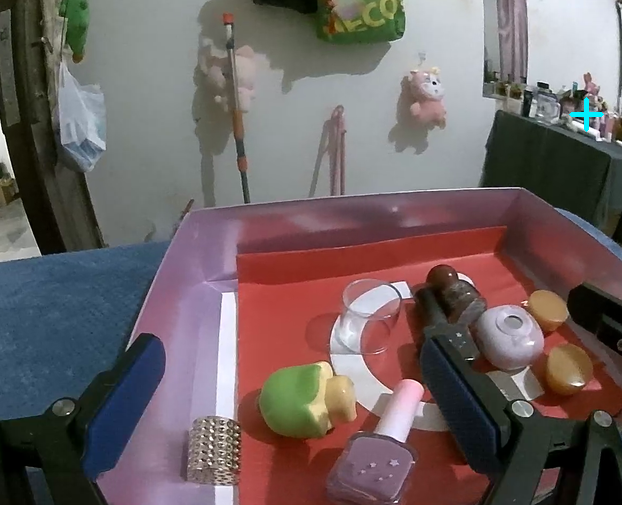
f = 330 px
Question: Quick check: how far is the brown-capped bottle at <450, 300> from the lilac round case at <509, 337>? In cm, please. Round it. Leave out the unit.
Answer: 5

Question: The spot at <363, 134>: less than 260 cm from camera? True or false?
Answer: true

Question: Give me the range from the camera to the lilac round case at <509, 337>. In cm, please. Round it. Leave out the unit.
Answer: 18

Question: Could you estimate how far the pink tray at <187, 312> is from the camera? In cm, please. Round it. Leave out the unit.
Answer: 21

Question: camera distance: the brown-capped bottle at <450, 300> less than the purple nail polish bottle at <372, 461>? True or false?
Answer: false

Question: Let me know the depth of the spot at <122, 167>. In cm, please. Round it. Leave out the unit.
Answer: 115

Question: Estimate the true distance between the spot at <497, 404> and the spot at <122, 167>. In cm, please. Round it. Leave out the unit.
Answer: 141

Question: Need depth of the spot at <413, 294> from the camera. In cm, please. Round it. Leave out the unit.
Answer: 25

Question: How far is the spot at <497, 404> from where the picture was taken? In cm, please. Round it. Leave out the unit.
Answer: 7

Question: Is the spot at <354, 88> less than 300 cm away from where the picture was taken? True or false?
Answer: true

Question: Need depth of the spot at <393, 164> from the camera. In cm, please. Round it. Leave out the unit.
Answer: 134

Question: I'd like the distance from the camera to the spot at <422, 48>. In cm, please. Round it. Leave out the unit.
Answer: 109

